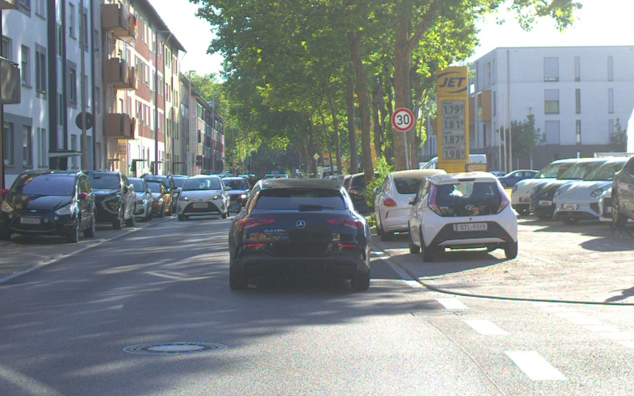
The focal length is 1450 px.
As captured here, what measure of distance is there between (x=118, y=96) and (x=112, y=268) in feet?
166

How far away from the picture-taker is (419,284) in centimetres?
2043

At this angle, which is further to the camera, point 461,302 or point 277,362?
point 461,302

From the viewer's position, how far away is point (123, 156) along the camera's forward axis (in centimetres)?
7489

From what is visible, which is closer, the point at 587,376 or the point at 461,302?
the point at 587,376

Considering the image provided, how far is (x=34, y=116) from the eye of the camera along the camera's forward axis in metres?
50.4

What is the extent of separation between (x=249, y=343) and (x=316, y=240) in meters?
5.29

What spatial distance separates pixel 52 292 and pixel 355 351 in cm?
832

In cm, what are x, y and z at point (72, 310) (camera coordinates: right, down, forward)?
(-271, 124, 1611)

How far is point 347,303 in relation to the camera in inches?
653

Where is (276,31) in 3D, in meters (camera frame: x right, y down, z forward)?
(-1.47, -6.01, 52.50)

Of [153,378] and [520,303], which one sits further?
[520,303]

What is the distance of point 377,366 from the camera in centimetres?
1087

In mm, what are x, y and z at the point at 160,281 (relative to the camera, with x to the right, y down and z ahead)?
(-2190, 1169, 20340)

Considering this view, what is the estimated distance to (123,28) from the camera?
74153 millimetres

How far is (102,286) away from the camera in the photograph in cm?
1977

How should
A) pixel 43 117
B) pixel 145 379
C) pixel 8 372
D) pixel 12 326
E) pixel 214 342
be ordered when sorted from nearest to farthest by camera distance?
pixel 145 379 < pixel 8 372 < pixel 214 342 < pixel 12 326 < pixel 43 117

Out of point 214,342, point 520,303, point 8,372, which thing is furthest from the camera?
point 520,303

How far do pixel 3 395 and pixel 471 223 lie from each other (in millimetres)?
15145

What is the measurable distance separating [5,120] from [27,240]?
44.2 feet

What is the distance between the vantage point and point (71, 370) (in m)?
10.7

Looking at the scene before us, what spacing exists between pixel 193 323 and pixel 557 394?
210 inches

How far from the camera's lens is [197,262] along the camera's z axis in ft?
80.4
